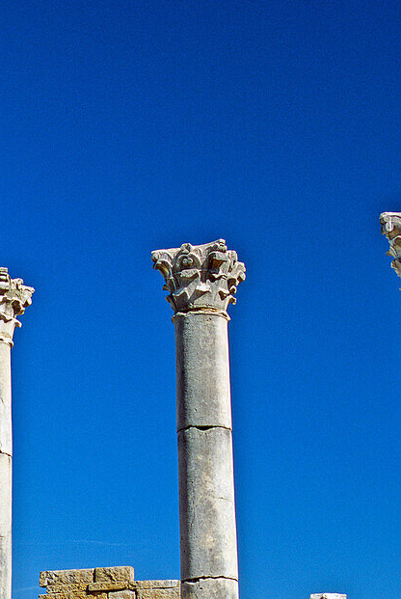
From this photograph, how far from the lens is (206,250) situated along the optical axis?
660 inches

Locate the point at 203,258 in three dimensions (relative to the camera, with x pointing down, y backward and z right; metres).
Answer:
(-0.58, -16.76, 0.05)

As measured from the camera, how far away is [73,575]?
2556cm

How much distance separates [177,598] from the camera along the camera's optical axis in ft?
81.8

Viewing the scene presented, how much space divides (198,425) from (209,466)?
60 centimetres

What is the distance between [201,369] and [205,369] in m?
0.05

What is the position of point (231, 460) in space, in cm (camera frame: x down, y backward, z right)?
(226, -1618, 44)

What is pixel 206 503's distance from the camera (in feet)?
51.6

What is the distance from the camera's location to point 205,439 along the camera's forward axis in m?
16.0

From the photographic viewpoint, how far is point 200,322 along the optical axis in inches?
651

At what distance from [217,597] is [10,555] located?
3185 millimetres

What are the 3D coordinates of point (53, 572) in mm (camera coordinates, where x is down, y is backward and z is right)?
(6134, -25702, -3303)

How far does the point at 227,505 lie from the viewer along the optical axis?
52.0 ft

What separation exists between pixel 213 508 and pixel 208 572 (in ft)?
2.84

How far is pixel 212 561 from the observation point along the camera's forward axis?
15.4 meters

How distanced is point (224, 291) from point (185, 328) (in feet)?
2.56

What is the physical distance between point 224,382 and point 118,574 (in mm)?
10474

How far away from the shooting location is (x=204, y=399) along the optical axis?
1620 cm
